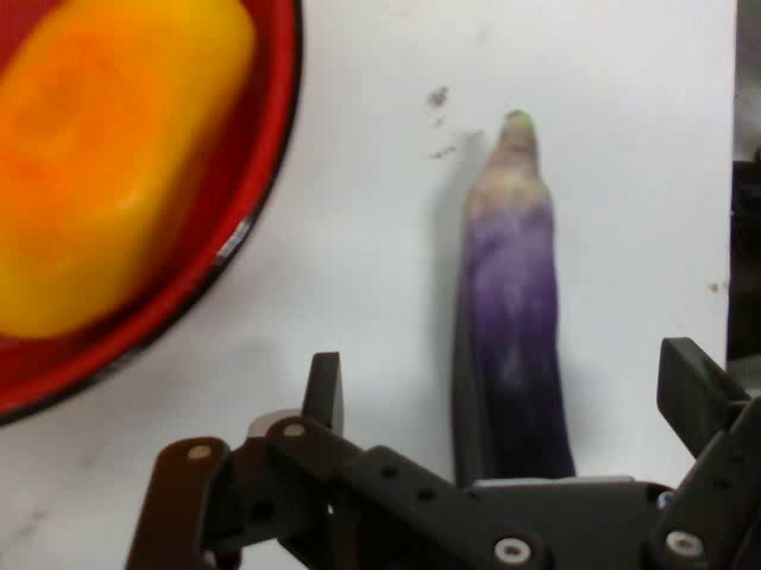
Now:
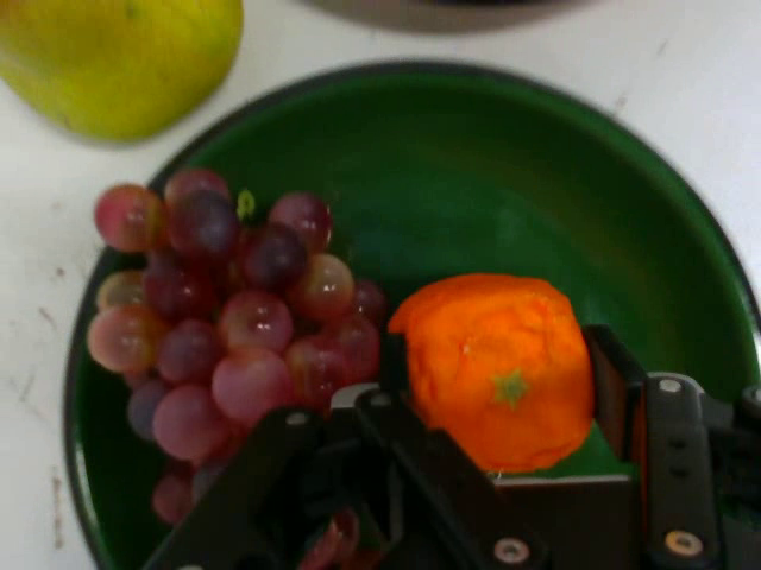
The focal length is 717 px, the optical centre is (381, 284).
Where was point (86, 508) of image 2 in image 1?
out of view
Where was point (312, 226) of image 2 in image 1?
out of view
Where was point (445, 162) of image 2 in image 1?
out of view
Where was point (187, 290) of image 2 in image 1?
out of view
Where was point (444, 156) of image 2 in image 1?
out of view
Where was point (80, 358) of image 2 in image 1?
out of view
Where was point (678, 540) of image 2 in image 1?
on the gripper
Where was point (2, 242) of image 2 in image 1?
out of view
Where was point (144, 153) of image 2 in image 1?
out of view
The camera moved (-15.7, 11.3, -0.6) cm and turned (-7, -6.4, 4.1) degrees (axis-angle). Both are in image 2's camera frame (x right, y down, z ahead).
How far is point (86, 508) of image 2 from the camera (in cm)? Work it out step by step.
In image 1: out of view, so can't triangulate
Depth by eye ≈ 22.6 cm
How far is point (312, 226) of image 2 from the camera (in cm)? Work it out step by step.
In image 1: out of view, so can't triangulate
Depth by eye ≈ 21.7 cm
